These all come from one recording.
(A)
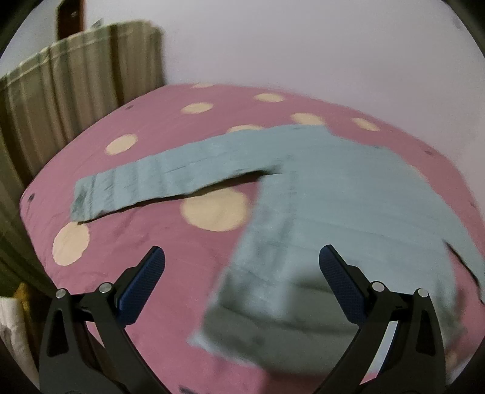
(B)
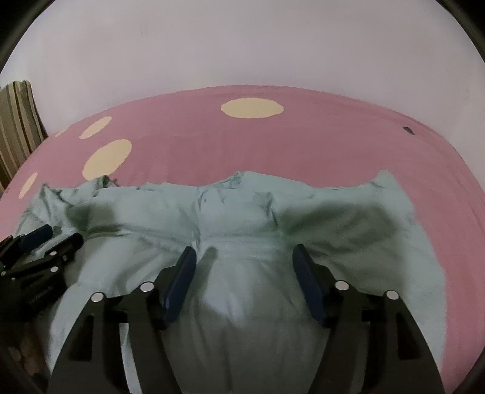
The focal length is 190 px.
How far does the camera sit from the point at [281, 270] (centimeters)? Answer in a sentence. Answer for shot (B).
That's 11.4 cm.

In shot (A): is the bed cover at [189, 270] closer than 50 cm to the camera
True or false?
True.

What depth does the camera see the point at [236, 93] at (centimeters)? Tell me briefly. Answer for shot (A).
73.7 cm from the camera.

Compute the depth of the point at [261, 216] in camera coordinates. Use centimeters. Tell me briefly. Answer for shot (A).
Looks like 28.0 cm.

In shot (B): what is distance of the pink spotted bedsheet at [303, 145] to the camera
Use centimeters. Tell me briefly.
21.3 cm, roughly.

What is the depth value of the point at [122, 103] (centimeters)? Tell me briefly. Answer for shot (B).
Depth: 38.3 cm.

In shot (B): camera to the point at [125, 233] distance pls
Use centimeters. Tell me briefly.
Somewhere near 13.4 cm.

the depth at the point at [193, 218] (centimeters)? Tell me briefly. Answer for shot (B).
13.9 cm.

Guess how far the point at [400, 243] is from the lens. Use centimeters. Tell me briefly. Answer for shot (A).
About 24.2 cm from the camera.

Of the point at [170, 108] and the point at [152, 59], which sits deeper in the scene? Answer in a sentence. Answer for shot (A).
The point at [152, 59] is the farther one.

